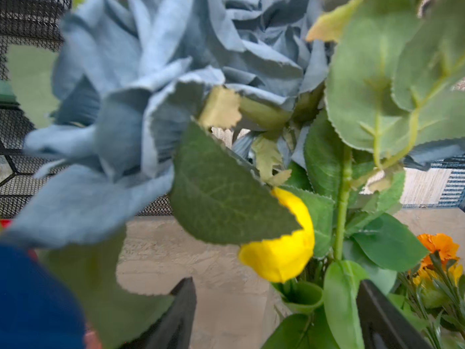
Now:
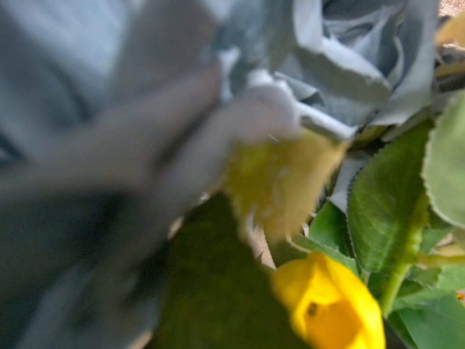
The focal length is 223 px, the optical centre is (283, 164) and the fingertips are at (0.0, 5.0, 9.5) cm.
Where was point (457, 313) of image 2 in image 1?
[407, 238]
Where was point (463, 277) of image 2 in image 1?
[392, 198]
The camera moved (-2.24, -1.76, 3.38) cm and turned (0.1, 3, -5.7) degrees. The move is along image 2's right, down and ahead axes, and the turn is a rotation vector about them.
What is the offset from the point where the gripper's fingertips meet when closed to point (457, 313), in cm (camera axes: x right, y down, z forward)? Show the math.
Match in image 1: (407, 238)
Lens distortion: small
With the camera's turn undone = (407, 238) rotated by (-0.1, -3, 5.7) degrees = (385, 248)
Shift in x = 385 - 457 = -72 px
Pixels from centre = 385 - 283 = 102 px
Depth = (focal length * move right - pixels from centre * move ahead) / shift = (223 * (-2.24) - 102 * 3.38) / (-72) = (-499.52 - 344.76) / (-72) = -844.28 / (-72) = 11.7 cm
Right of the camera ≈ 9.2 cm
Down from the camera ≈ 7.3 cm
Offset = (right, down, depth) - fingertips = (9.2, 7.3, 11.7) - (0.0, 5.0, 9.5) = (9.2, 2.3, 2.2) cm
Between the fingers? no
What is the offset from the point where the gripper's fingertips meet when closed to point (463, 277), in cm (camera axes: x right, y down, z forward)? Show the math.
Match in image 1: (392, 198)
Lens distortion: small
With the camera's turn undone = (392, 198) rotated by (-0.1, -3, 5.7) degrees = (374, 207)
Shift in x = 374 - 463 = -89 px
Pixels from centre = 374 - 283 = 91 px
Depth = (focal length * move right - pixels from centre * move ahead) / shift = (223 * (-2.24) - 91 * 3.38) / (-89) = (-499.52 - 307.58) / (-89) = -807.1 / (-89) = 9.1 cm
Right of the camera ≈ 7.4 cm
Down from the camera ≈ 4.3 cm
Offset = (right, down, depth) - fingertips = (7.4, 4.3, 9.1) - (0.0, 5.0, 9.5) = (7.4, -0.7, -0.4) cm
Between the fingers? no
